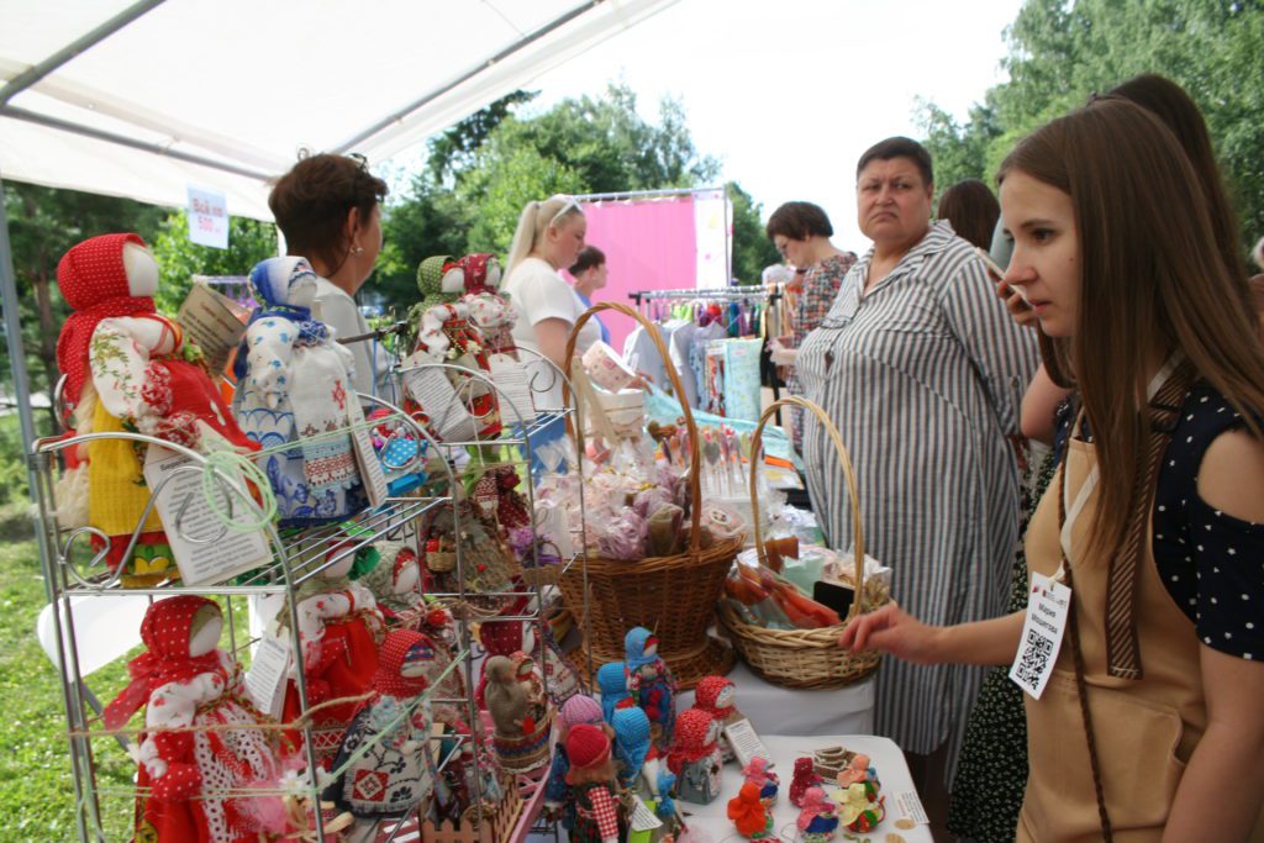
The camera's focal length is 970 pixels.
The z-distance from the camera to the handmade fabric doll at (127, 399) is 68 cm.
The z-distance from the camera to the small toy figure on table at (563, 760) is 90 cm.
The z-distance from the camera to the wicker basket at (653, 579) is 114 cm.
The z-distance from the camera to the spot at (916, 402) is 147 cm.
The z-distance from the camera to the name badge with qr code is 79 cm.
